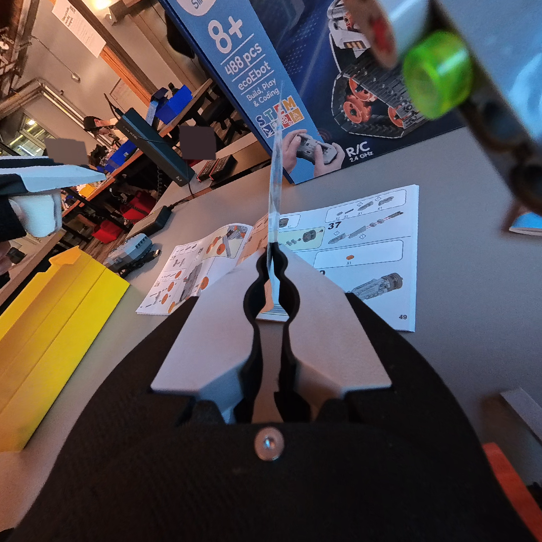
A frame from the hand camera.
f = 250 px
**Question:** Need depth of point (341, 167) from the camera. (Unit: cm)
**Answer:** ~27.2 cm

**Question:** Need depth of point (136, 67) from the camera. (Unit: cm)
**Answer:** ~282.3 cm

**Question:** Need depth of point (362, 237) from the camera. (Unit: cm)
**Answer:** ~20.4 cm

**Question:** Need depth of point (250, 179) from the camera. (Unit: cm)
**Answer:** ~40.7 cm

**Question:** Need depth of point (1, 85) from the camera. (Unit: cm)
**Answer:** ~488.5 cm

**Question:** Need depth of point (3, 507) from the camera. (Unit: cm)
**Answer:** ~29.8 cm

